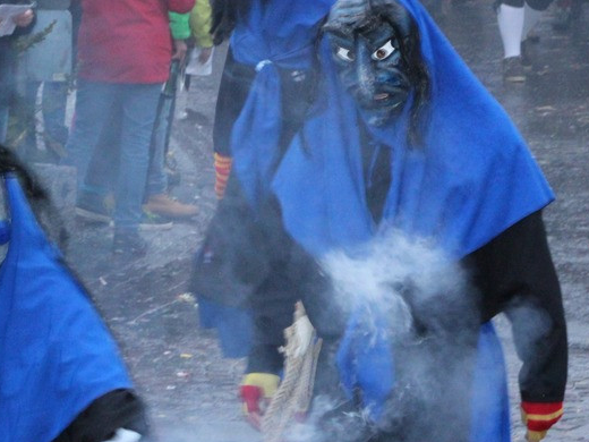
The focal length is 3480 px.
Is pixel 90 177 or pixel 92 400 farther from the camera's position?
pixel 90 177

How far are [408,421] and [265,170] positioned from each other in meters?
1.99

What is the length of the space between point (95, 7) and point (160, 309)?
2.25m

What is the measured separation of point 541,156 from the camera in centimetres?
2065

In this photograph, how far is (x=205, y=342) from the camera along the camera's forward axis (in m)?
14.6

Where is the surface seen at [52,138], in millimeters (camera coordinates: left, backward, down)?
(1359, -19540, -461)

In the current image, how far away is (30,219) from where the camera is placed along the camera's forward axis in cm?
724

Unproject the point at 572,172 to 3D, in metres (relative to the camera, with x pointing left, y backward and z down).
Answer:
(-1.60, -20.00, -0.28)

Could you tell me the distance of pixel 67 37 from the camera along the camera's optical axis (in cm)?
1839

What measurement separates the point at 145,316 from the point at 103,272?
130 centimetres

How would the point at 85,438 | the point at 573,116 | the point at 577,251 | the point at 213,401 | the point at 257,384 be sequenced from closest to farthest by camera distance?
the point at 85,438 → the point at 257,384 → the point at 213,401 → the point at 577,251 → the point at 573,116

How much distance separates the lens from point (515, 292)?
793 cm

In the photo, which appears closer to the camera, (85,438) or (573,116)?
(85,438)

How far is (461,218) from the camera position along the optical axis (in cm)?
781

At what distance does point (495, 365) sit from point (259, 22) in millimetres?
5249

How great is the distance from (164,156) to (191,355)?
4.87 metres

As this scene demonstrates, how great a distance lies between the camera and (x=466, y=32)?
28087 millimetres

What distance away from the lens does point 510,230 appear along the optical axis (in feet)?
25.9

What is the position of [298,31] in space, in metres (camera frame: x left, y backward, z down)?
(-0.01, -12.83, -0.70)

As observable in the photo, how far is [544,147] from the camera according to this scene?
69.1ft

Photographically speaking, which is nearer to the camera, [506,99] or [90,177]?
[90,177]

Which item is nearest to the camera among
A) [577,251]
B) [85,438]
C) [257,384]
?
[85,438]

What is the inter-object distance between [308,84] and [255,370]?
117 centimetres
